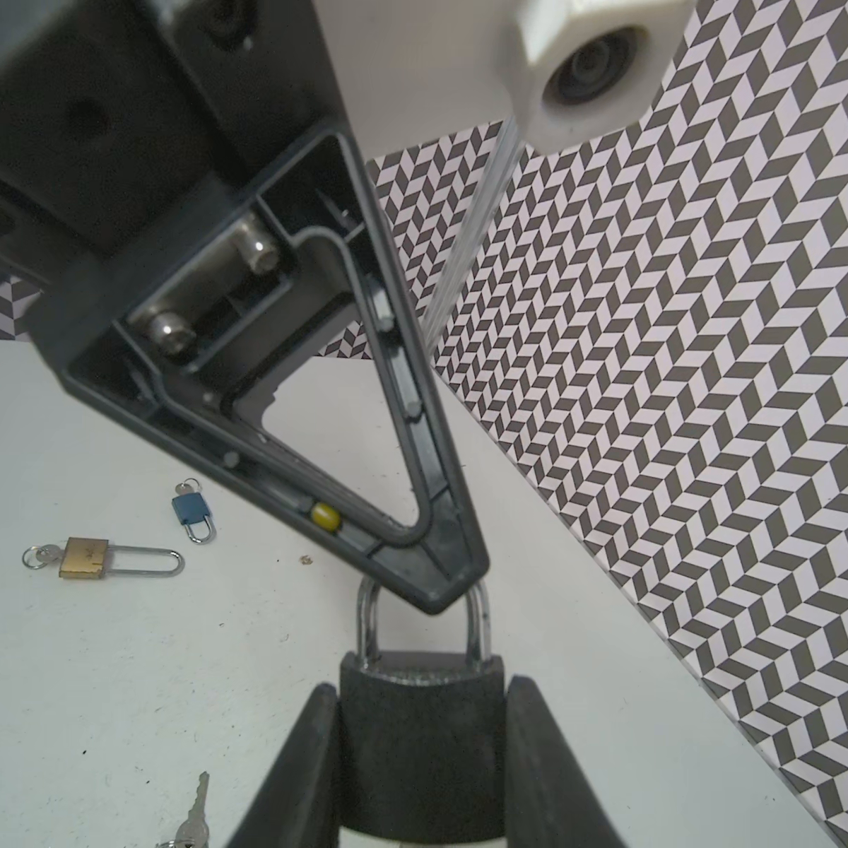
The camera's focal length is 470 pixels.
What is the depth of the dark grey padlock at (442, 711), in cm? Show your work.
Real span ~ 3.0 cm
Edges: (340, 710), (505, 712)
Span in pixels = sqrt((505 - 340)**2 + (712 - 710)**2) = 165 px
Depth = focal length * real span / span in pixels = 470 * 3.0 / 165 = 8.5 cm
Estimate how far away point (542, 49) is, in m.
0.09
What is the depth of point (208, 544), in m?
0.41
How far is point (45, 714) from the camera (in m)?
0.29
